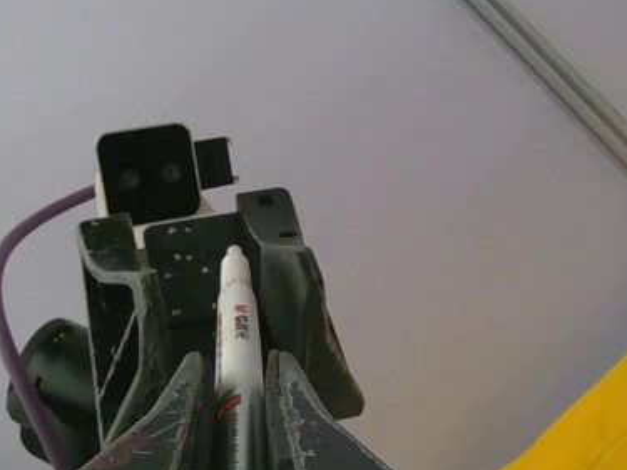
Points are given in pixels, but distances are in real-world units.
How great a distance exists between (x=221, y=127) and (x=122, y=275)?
618mm

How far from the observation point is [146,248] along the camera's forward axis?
28.0 cm

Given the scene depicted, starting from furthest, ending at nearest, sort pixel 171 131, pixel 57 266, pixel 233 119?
pixel 233 119
pixel 57 266
pixel 171 131

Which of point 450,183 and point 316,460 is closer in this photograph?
point 316,460

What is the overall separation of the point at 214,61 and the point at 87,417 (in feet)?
1.97

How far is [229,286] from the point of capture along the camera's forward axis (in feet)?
0.60

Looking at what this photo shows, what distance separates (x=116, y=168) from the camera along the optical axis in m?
0.31

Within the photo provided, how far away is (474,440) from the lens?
2.789 ft

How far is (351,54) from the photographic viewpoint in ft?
2.91

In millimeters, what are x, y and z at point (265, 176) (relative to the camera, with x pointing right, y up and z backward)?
(-58, 67, -842)

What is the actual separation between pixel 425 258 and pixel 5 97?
51.5 cm

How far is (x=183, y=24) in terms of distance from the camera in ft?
2.78

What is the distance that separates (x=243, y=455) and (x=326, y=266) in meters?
0.73

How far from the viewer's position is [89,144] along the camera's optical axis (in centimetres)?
80.5

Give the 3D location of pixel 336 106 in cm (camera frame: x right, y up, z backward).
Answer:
(2.6, 15.3, -87.3)

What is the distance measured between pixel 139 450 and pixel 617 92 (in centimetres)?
91.8

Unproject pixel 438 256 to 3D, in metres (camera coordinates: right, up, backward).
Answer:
(0.147, -0.027, -0.873)

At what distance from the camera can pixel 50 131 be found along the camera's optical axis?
0.80 meters

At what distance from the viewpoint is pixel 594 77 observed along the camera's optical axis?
2.990 ft

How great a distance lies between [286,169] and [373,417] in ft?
0.99

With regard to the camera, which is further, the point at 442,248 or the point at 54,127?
the point at 442,248

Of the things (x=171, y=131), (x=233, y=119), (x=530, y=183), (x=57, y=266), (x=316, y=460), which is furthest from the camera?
(x=530, y=183)
